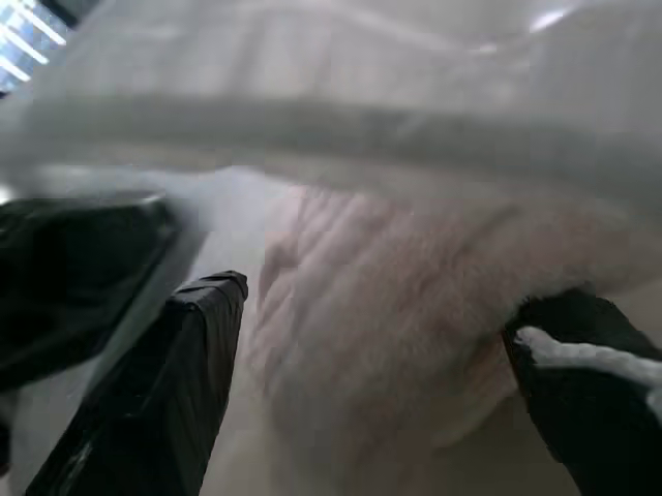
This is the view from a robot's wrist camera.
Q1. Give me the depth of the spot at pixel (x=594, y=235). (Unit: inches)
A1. 2.8 inches

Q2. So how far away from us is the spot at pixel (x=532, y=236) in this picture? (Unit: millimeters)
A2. 69 millimeters

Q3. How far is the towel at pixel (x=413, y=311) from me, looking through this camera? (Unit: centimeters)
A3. 7.8 centimeters

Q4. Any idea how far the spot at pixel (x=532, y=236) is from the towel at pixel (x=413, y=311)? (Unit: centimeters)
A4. 2.5 centimeters

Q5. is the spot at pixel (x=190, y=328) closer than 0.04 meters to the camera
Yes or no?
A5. no

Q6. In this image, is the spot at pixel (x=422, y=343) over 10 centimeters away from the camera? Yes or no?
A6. no

